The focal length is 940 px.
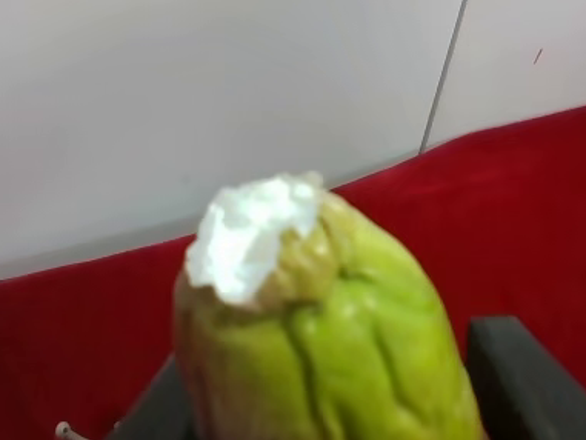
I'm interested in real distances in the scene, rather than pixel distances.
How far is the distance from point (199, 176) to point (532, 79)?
0.242 meters

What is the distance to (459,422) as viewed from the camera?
0.085m

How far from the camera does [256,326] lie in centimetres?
7.8

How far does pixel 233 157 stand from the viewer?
1.833 feet

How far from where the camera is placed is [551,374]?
9.9cm

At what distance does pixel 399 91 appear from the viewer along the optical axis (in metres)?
0.582

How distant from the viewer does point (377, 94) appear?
22.68 inches

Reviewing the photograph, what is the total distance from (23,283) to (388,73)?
243 mm

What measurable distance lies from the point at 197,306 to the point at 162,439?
17 millimetres

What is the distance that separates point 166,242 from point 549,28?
28.4 cm

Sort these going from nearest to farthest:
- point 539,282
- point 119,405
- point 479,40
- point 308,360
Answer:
point 308,360, point 119,405, point 539,282, point 479,40

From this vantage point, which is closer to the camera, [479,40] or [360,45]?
[360,45]

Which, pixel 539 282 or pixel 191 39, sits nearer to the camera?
pixel 191 39

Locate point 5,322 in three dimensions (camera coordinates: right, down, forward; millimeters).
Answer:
(-139, 49, 467)

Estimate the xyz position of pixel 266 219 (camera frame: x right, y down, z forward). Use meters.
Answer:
(-0.002, 0.000, 0.083)

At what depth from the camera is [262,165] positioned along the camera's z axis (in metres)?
0.574

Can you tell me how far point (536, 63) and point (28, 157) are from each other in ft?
1.096

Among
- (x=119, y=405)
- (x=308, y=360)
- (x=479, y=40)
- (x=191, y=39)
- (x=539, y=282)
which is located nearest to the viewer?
(x=308, y=360)

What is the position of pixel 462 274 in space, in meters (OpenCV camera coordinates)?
(0.096, 0.031, 0.531)

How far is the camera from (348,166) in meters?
0.611

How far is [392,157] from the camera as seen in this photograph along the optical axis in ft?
2.054

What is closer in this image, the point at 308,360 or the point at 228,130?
the point at 308,360

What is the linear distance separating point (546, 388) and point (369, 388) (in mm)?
26
